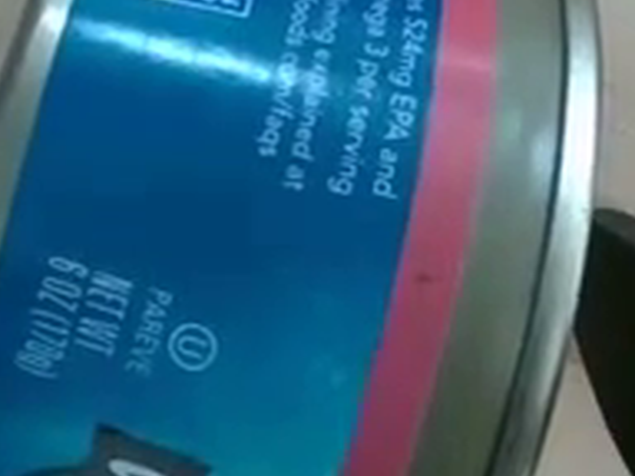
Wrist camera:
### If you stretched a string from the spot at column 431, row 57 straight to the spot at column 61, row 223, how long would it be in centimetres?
3.1 centimetres

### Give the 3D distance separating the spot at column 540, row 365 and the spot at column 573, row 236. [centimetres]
0.9 centimetres

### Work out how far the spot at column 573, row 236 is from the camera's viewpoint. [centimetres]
8.2 centimetres

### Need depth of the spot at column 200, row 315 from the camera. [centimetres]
7.9 centimetres

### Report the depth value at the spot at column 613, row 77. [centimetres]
16.6 centimetres

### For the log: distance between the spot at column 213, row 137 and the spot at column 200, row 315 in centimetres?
1.3 centimetres

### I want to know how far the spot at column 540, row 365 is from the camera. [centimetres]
8.2 centimetres

